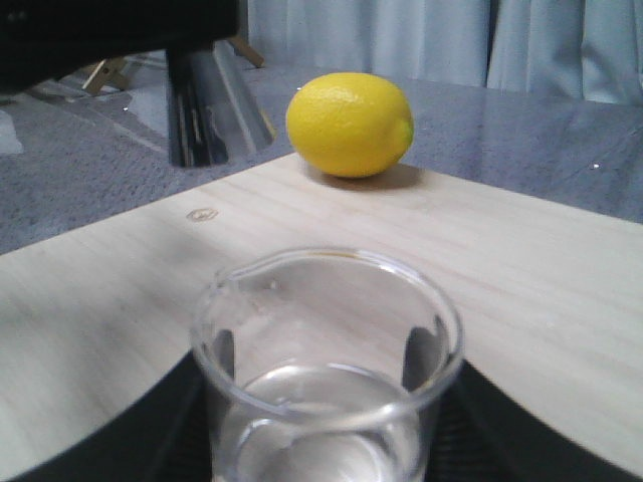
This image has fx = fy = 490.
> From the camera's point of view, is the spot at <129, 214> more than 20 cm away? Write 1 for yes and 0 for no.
1
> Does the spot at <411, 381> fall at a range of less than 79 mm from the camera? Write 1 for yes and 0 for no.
0
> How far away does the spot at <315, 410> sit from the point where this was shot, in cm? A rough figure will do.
Looks like 13 cm.
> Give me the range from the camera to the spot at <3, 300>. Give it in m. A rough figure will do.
Looks like 0.21 m.
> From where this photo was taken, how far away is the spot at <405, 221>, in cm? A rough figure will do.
Estimated at 26 cm.
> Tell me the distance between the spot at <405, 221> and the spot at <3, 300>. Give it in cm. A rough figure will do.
approx 19 cm
